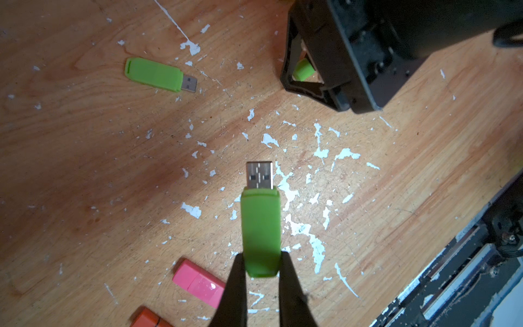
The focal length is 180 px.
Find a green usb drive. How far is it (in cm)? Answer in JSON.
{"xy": [262, 227], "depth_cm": 8.3}
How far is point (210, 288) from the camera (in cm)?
17.0
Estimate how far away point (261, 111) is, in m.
0.181
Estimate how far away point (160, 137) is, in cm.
16.2
